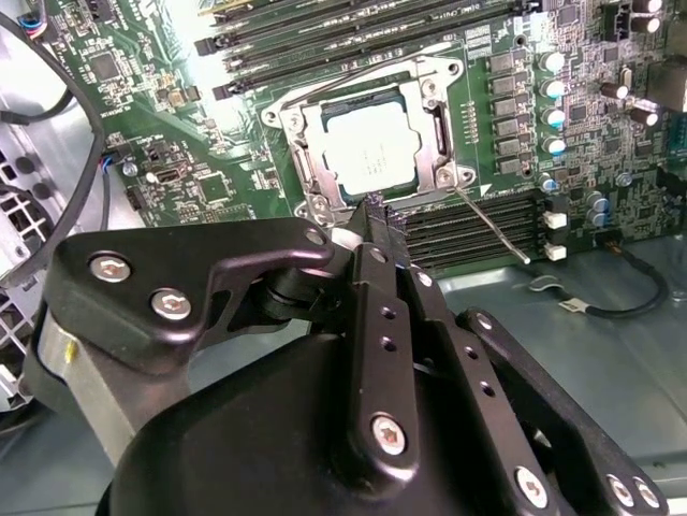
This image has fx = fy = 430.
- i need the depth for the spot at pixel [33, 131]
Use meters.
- Approx. 0.245m.
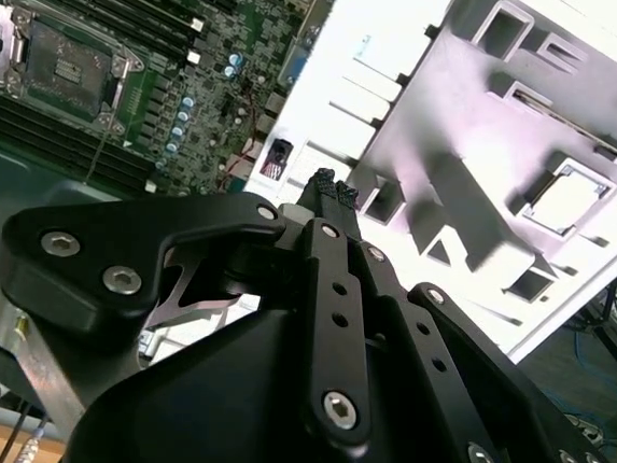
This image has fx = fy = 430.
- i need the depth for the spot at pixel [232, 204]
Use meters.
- Approx. 0.111m.
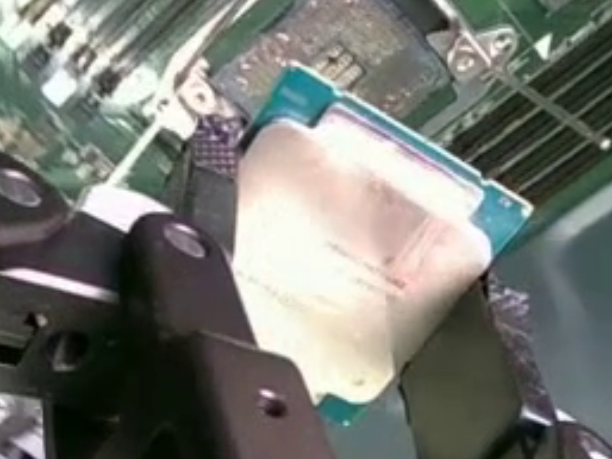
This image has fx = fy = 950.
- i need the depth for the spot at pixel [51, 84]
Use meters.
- Approx. 0.293m.
